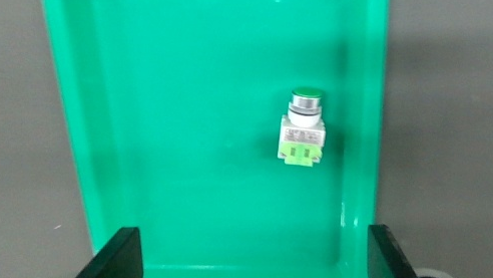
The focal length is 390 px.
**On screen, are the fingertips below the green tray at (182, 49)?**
Yes

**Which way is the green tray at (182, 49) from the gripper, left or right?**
Left

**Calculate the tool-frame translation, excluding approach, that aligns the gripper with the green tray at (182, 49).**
0.074 meters to the left, then 0.094 meters up

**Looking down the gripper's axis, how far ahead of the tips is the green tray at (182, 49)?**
About 0.177 meters

